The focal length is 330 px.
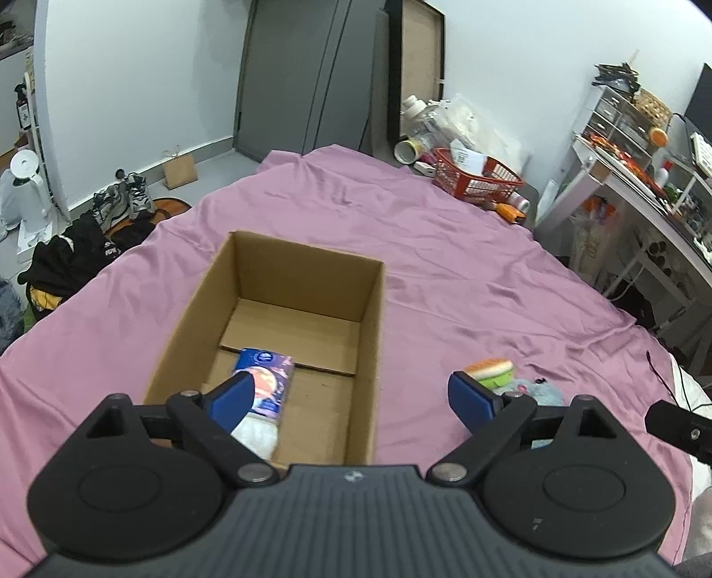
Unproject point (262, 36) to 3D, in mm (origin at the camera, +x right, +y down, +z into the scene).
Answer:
(-384, -1113, 1057)

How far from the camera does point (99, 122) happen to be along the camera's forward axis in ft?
2.609

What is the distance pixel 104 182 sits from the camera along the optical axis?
37.89 inches

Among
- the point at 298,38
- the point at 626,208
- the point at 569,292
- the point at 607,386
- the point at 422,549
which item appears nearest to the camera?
the point at 422,549

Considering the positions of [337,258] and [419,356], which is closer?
[337,258]

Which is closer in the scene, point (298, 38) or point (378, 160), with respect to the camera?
point (378, 160)

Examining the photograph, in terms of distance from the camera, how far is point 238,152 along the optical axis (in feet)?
4.874

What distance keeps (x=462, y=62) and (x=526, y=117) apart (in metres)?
0.266

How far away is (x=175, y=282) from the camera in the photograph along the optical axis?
13.11 inches

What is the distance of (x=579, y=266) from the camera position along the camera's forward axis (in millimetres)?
799

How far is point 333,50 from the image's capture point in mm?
981

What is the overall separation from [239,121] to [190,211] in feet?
4.107

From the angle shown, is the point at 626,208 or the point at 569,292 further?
the point at 626,208

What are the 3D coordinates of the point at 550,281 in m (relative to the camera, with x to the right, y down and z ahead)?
(0.331, -0.024, 0.485)

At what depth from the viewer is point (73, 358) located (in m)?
0.243

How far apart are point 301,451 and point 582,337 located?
422 mm

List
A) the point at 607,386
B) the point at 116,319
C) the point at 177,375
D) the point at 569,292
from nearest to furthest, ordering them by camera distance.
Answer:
the point at 177,375 → the point at 116,319 → the point at 607,386 → the point at 569,292

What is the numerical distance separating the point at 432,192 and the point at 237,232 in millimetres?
411

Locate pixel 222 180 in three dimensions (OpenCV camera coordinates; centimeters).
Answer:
(-55.6, -49.5, 128.7)

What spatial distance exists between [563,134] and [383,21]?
62.4cm

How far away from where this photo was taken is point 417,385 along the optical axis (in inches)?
12.63

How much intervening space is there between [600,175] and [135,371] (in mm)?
747

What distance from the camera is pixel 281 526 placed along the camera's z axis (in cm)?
4.5
